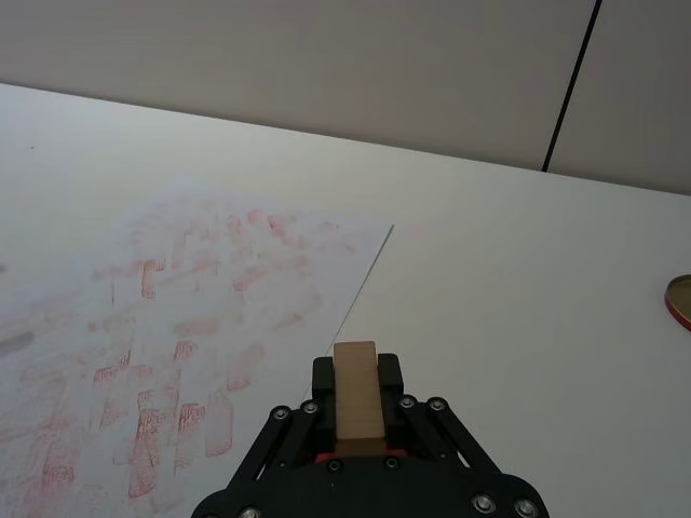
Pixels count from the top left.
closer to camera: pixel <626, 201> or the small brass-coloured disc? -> small brass-coloured disc
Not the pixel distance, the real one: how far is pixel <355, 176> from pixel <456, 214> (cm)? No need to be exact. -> 10
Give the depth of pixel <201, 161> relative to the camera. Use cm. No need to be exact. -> 42
